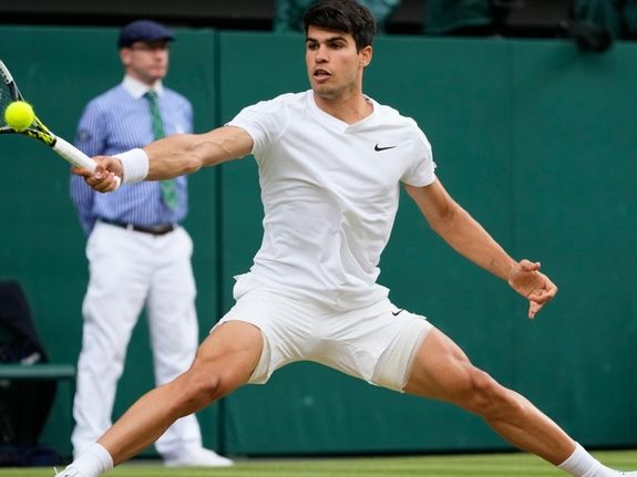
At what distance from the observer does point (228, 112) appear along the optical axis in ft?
75.5

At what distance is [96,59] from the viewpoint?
74.3ft

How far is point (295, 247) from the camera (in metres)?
13.6

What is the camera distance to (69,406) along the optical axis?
2243cm

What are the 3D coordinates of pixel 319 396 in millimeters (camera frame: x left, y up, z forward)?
(-8, -1116, 23203)

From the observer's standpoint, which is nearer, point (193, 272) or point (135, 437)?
point (135, 437)

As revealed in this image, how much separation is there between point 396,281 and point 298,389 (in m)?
1.08

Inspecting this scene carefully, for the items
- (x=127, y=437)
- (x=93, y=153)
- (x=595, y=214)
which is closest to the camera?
(x=127, y=437)

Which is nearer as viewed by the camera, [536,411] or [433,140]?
[536,411]

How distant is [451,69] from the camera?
23846 mm

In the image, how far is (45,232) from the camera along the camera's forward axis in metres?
22.5

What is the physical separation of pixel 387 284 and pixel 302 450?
1.35 metres

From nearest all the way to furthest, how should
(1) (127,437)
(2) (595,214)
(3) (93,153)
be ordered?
(1) (127,437) < (3) (93,153) < (2) (595,214)

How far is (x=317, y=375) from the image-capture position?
23141 mm

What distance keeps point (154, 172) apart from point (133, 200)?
8.52m

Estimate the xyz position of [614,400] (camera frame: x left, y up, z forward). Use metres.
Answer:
(-2.19, -1.19, 24.33)

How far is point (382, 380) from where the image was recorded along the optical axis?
13.5 metres

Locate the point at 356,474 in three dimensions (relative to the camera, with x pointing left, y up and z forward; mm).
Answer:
(-216, -1354, 18891)

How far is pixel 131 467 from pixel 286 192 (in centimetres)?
770

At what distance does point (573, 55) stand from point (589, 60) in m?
0.14

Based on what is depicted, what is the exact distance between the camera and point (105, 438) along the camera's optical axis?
12.1m

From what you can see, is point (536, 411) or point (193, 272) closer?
point (536, 411)

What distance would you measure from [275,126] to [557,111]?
10976mm
